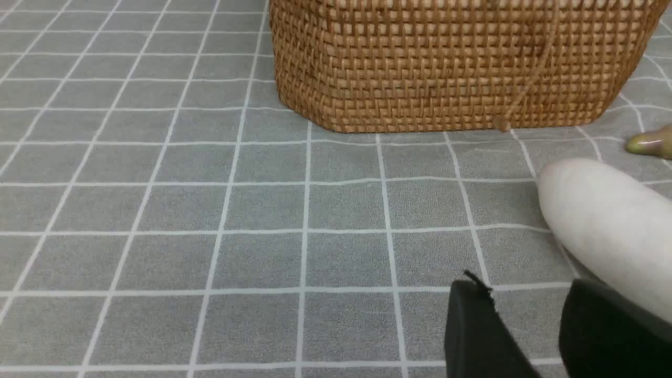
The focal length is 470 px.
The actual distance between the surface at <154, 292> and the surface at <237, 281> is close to 0.04 m.
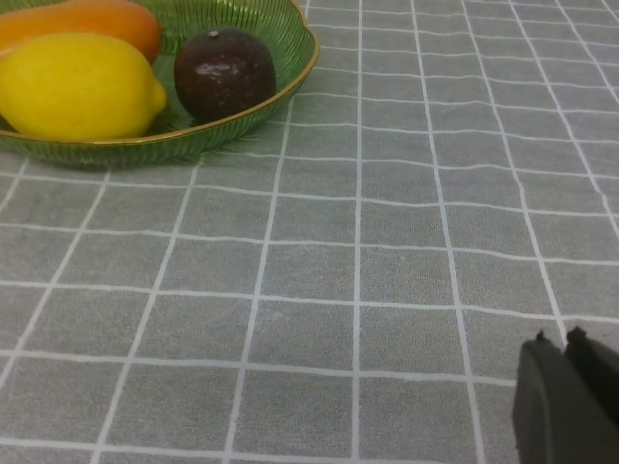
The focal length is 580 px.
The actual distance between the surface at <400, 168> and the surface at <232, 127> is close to 0.11 m.
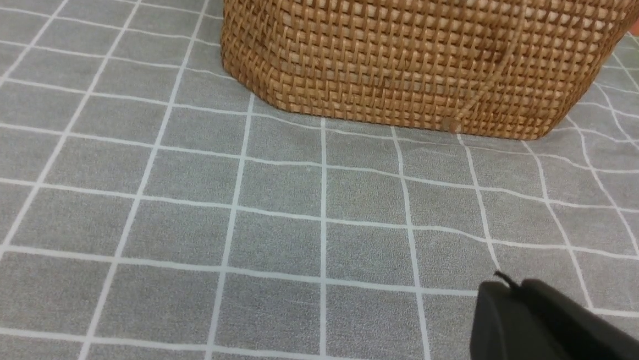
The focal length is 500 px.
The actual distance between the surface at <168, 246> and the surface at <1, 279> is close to 0.07 m.
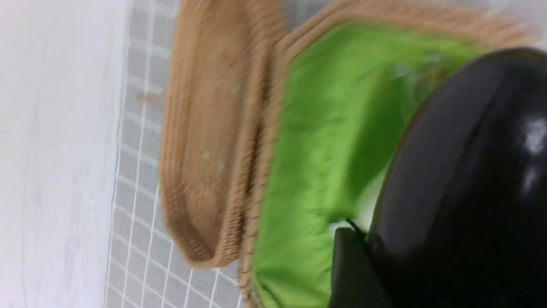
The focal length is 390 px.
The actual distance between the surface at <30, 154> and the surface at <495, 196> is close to 0.47 m.
